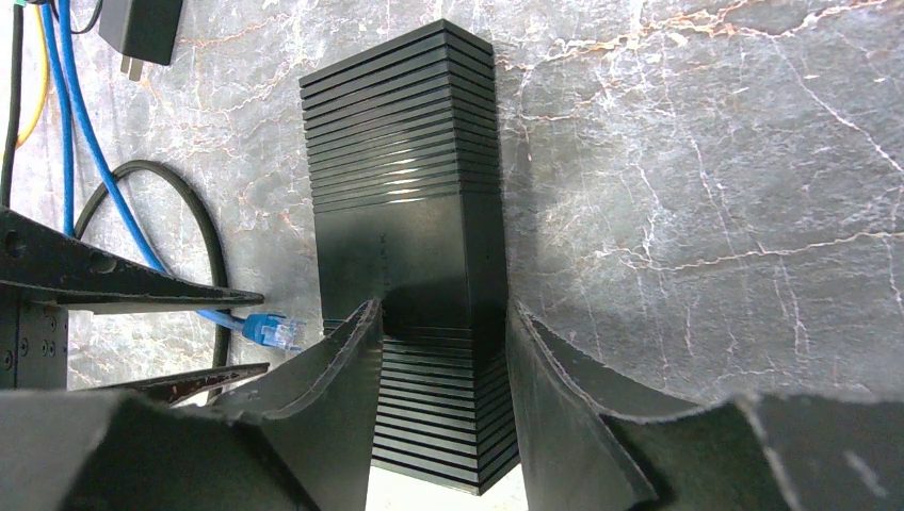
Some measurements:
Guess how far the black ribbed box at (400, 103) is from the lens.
About 14 cm.
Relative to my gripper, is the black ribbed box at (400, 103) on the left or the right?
Left.
